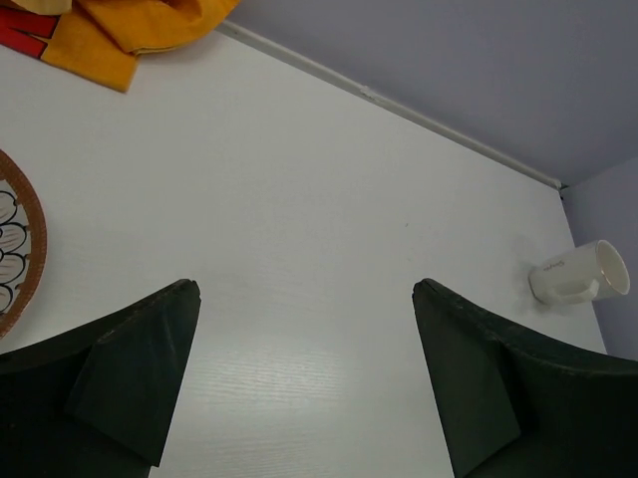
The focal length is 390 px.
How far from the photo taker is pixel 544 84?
59.5 centimetres

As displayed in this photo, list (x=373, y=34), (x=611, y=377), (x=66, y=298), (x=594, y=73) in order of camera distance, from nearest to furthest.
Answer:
1. (x=611, y=377)
2. (x=66, y=298)
3. (x=373, y=34)
4. (x=594, y=73)

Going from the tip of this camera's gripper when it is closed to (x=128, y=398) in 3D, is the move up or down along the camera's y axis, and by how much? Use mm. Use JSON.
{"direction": "down", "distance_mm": 22}

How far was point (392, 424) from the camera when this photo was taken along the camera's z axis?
1.303ft

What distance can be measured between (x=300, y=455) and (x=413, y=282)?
0.242 metres

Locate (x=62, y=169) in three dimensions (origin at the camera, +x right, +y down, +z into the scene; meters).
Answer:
(-0.215, -0.062, 0.320)

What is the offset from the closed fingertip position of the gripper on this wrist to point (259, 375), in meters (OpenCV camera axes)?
(-0.049, 0.100, 0.195)

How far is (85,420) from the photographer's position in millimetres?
79

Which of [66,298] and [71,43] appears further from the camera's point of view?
[71,43]

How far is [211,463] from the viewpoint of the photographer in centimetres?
30.0

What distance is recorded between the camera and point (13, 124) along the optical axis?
1.028 ft

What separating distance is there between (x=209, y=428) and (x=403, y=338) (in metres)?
0.231

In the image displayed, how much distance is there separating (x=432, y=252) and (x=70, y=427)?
19.45 inches

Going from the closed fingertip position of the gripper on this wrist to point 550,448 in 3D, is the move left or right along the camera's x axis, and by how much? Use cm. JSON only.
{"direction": "right", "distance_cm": 4.5}

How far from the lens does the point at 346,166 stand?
1.640ft

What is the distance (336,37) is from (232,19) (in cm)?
13.6

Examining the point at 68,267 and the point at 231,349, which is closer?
the point at 68,267

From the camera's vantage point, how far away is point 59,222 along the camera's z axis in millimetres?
304

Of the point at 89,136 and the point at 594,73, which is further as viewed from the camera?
the point at 594,73

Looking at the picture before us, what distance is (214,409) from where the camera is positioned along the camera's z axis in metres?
0.315

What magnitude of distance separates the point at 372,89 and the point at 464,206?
9.08 inches

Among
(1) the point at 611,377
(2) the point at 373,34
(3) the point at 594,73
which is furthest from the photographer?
(3) the point at 594,73

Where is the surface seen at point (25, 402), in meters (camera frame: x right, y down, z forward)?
(-0.049, 0.026, 0.064)

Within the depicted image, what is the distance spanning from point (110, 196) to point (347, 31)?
36.9 cm

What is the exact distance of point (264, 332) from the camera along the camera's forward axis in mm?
361

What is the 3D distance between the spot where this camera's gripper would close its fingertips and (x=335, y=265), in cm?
28.4

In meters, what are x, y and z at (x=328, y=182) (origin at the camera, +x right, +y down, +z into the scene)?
(0.008, -0.075, 0.472)
